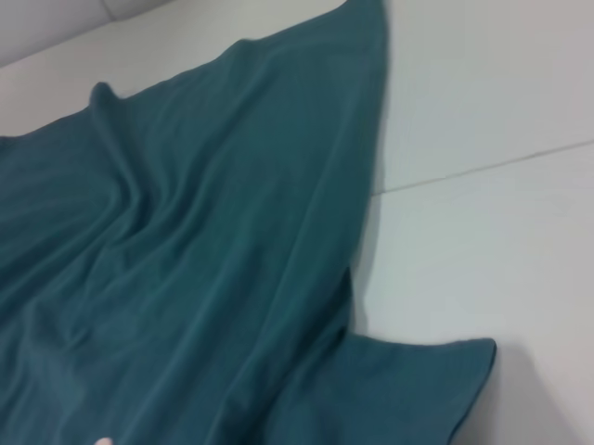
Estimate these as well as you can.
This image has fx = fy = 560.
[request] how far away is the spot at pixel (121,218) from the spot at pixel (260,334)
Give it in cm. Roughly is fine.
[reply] 21cm
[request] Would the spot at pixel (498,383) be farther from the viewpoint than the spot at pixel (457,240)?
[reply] no
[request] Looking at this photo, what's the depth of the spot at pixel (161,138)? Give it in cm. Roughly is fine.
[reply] 56cm
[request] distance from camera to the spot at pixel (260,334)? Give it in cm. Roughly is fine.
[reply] 33cm
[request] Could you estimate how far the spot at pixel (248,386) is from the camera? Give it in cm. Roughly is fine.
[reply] 30cm
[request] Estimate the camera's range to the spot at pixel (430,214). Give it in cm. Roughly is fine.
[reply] 34cm
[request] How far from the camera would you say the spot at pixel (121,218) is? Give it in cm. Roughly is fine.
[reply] 48cm
